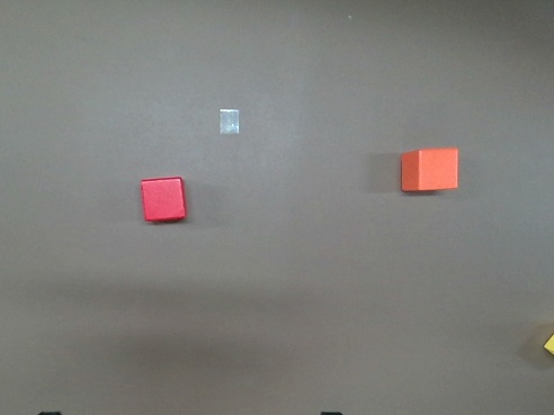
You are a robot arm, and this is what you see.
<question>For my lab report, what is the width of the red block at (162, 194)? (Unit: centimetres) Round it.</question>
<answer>5 cm</answer>
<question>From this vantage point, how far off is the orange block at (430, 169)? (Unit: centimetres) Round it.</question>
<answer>52 cm</answer>
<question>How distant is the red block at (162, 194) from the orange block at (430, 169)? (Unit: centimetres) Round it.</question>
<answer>32 cm</answer>
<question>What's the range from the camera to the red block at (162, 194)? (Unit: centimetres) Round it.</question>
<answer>51 cm</answer>
